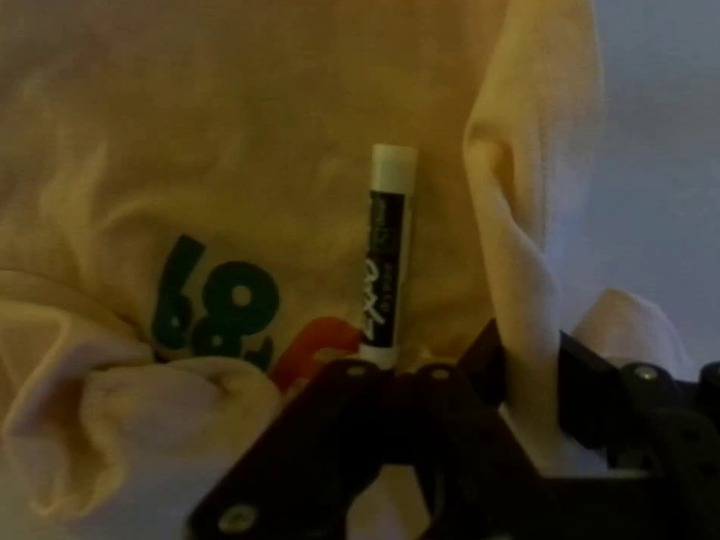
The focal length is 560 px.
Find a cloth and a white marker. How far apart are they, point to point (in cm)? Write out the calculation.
Cloth: at (230, 161), depth ~ 23.4 cm
White marker: at (386, 252), depth ~ 22.8 cm
Offset across the image ~ 7.6 cm
Depth offset = 23.4 - 22.8 = 0.6 cm
Total distance = sqrt(offset across the image**2 + depth offset**2) = sqrt(7.6**2 + 0.6**2) = 7.6 cm
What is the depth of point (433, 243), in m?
0.24
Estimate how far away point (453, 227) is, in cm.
23.5
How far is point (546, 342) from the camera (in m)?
0.14
